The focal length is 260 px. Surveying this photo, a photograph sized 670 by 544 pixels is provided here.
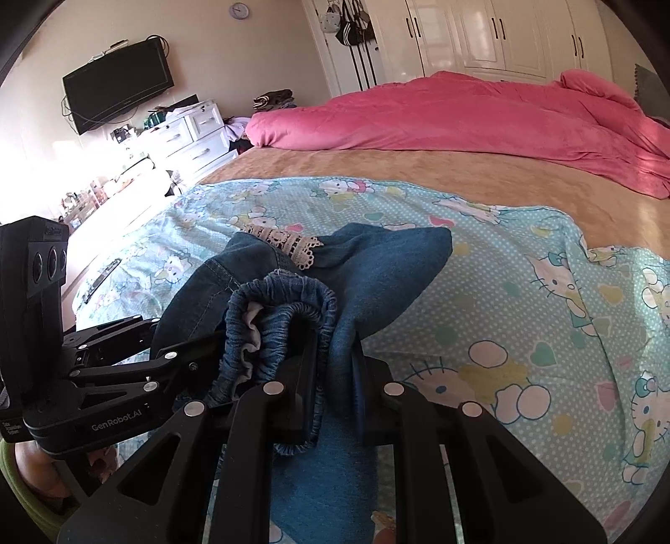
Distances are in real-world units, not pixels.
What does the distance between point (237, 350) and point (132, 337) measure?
3.75 inches

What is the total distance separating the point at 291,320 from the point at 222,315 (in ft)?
0.18

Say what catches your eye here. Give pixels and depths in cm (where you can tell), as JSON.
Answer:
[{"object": "pants", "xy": [377, 272], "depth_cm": 14.6}, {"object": "pink duvet", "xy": [460, 117], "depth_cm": 45.7}, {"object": "wall-mounted television", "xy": [117, 90]}]

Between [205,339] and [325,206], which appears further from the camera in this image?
[325,206]

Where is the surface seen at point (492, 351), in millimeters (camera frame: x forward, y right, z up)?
(174, 130, -61)

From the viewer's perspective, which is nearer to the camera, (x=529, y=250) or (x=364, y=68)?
(x=529, y=250)

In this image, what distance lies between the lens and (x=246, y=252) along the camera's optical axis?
0.17 m

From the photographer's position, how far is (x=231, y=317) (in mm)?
114

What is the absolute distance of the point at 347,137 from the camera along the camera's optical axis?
0.59 m

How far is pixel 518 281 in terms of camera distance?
0.21 metres

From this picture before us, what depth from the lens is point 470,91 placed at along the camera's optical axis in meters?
0.60

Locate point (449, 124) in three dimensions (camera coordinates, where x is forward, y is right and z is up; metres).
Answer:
(0.468, 0.267, 0.344)

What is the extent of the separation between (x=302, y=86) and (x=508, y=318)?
10.340 ft

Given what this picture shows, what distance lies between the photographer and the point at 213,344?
0.404 feet

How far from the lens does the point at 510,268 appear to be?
0.23m

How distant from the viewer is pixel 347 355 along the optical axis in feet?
0.34

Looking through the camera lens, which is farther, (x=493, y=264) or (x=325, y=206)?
(x=325, y=206)

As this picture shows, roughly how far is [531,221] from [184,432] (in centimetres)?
38.4
